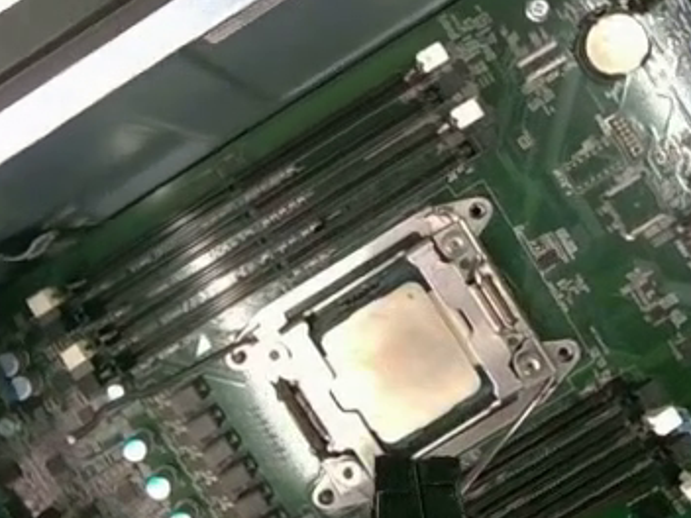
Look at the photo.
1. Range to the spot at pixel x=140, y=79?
11.6 cm
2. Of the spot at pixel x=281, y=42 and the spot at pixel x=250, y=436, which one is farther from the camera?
The spot at pixel x=250, y=436
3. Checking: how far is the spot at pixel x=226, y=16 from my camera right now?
11.1 cm
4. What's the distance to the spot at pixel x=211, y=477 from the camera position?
27.3 cm
